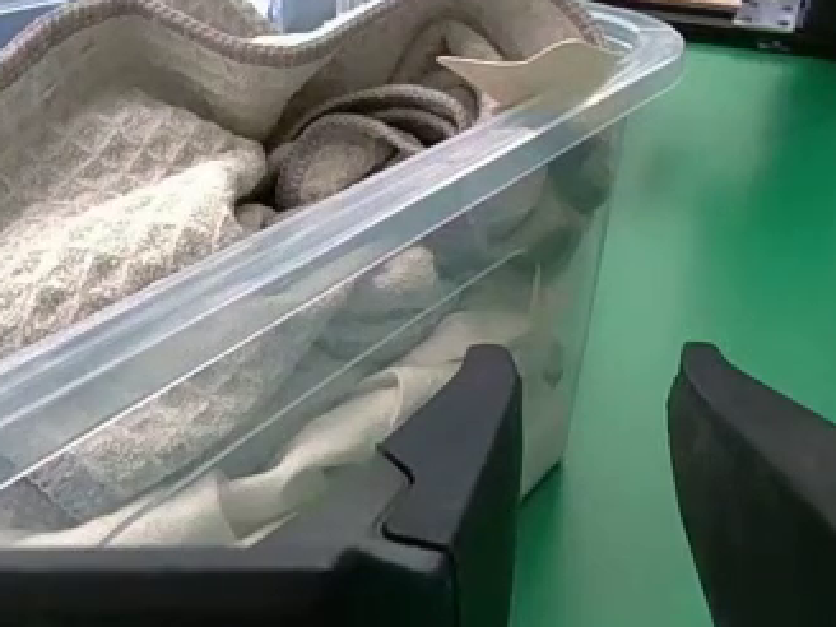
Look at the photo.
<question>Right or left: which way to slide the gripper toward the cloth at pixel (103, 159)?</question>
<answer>left</answer>
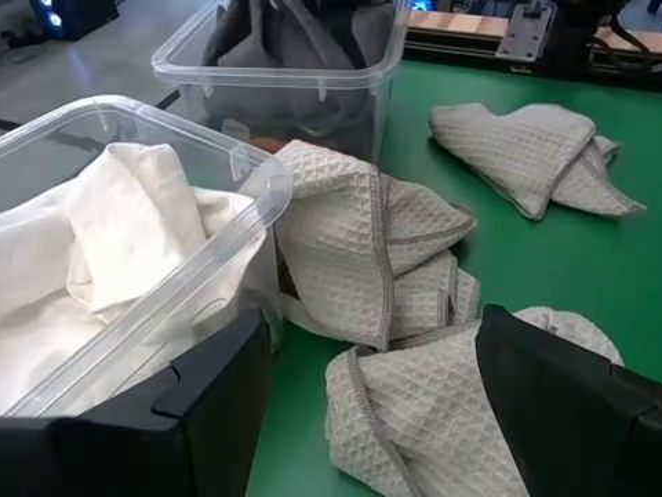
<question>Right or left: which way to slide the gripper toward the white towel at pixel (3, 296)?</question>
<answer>left</answer>
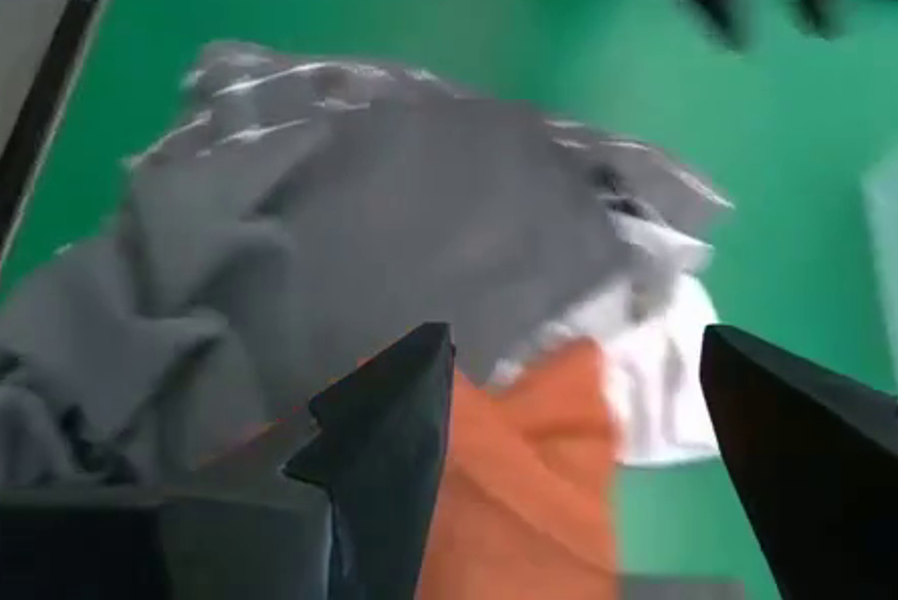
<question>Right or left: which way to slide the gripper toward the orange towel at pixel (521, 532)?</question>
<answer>left</answer>
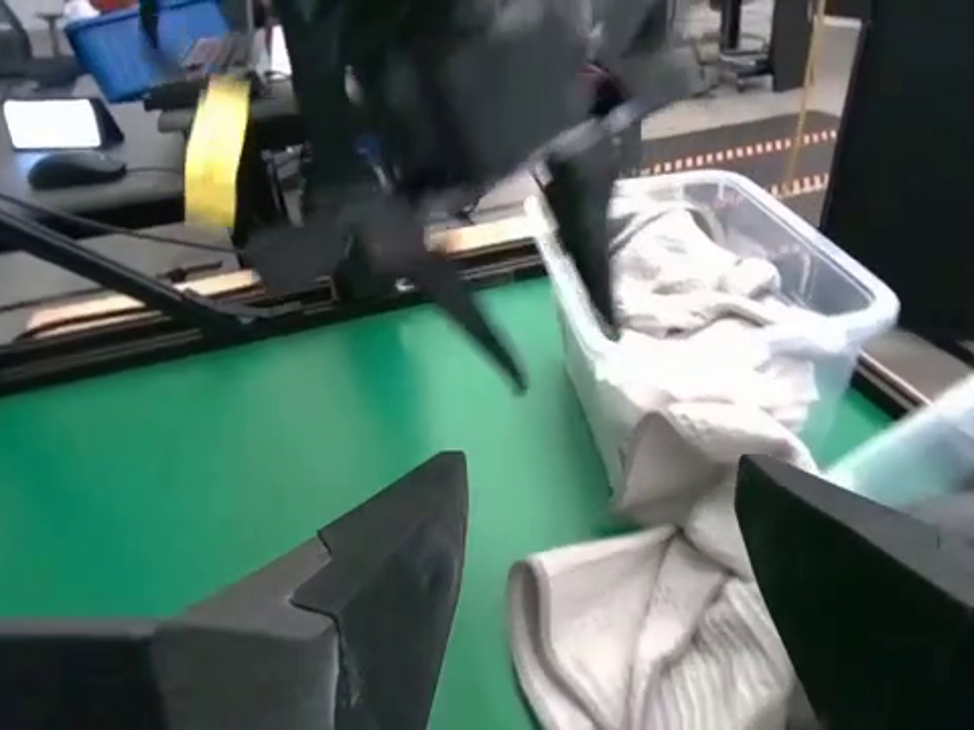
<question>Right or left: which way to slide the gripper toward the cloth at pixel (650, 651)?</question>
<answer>right</answer>
